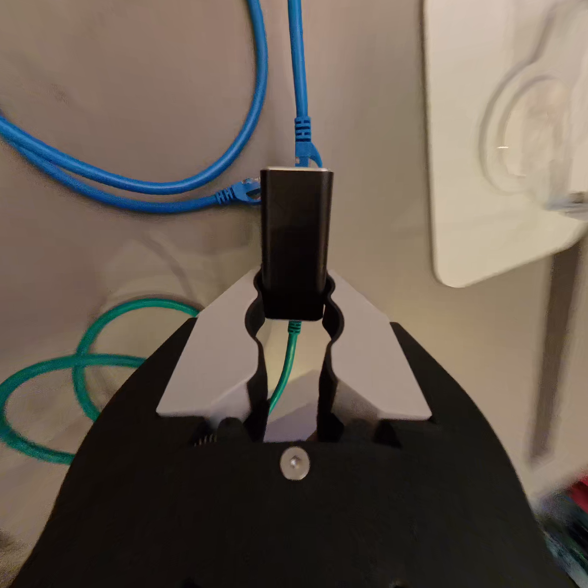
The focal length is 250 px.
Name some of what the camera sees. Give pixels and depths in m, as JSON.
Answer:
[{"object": "black switch", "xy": [295, 229], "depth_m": 0.101}]

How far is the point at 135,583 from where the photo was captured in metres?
0.036

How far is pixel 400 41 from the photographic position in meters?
0.156

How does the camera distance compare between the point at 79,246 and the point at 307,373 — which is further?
the point at 307,373

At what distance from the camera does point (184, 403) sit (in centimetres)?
6.5

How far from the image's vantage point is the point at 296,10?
0.110m

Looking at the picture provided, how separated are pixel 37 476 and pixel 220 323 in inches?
10.08

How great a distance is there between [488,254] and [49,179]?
33.1cm

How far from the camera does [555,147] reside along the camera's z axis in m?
0.198

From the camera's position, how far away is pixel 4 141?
12.8 cm

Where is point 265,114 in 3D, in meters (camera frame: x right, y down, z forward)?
(-0.018, -0.111, 0.152)

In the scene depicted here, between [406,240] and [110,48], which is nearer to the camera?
[110,48]

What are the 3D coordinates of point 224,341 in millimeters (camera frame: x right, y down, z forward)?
(-23, 16, 84)

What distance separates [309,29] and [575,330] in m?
0.425

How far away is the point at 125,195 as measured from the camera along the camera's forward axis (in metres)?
0.149

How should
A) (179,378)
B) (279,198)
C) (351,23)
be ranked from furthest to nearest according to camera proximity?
(351,23) > (279,198) > (179,378)

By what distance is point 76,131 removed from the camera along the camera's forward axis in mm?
134

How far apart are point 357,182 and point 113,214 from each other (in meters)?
0.164
